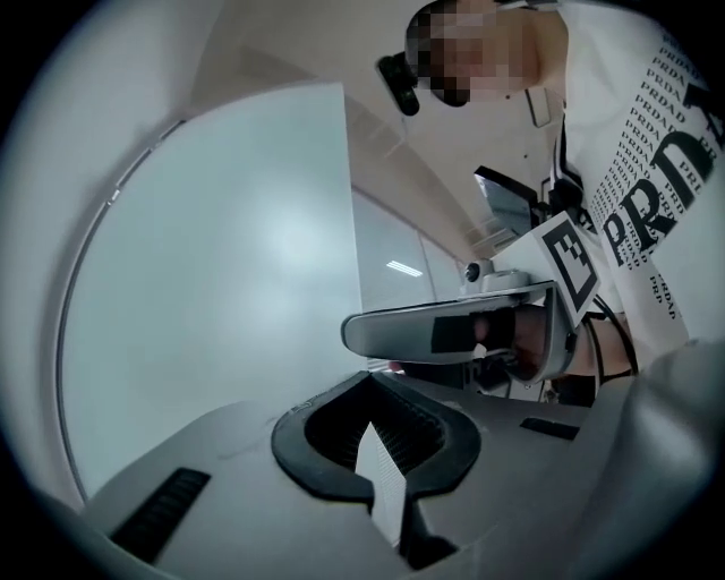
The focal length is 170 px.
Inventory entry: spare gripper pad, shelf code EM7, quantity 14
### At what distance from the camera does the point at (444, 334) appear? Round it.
9 cm.

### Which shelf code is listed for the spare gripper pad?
The listed shelf code is EM7.

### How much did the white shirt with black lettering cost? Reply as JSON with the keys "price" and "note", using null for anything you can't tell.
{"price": null, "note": "The price of the shirt can't be told from the photo."}

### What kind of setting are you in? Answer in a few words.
Indoors, in a lit room.

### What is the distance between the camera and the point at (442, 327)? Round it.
Somewhere near 9 cm.

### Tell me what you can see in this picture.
A fisheye view shows a black-edged gripper in front of a large pale panel, with a person in a white shirt with black lettering and a device carrying a black-and-white square marker on the right.

